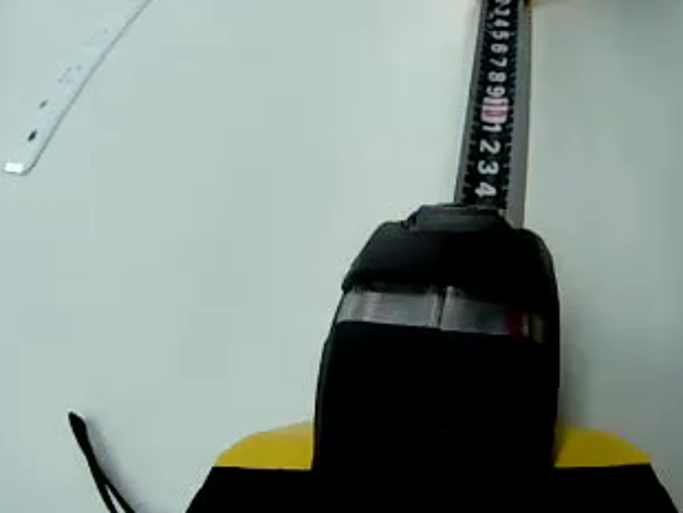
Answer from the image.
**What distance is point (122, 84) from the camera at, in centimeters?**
Somewhere near 29.1 centimeters.

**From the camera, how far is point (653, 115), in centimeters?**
Looks like 17.1 centimeters.

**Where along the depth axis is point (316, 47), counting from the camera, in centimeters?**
24.8 centimeters, roughly.

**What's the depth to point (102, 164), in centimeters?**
I'd say 25.9 centimeters.

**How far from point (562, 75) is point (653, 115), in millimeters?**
Roughly 49 millimeters.

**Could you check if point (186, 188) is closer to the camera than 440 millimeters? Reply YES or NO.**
YES

